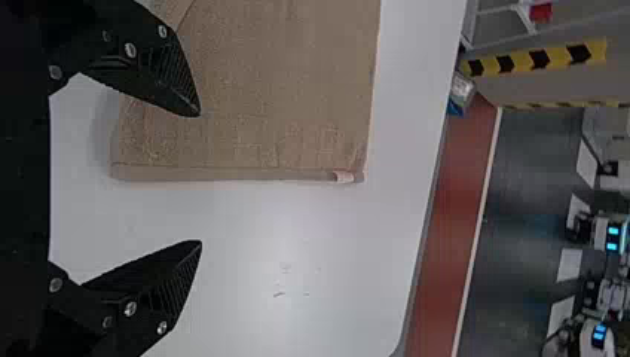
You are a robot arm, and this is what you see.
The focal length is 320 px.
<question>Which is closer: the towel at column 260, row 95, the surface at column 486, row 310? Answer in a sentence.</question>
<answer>The towel at column 260, row 95 and the surface at column 486, row 310 differ in depth, and the closer of them is the towel at column 260, row 95.</answer>
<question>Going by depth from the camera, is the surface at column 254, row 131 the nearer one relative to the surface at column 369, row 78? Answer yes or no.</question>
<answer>Yes</answer>
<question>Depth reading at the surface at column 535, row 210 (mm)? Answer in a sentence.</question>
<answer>The distance from the camera to the surface at column 535, row 210 comes out to 4074 millimeters.</answer>
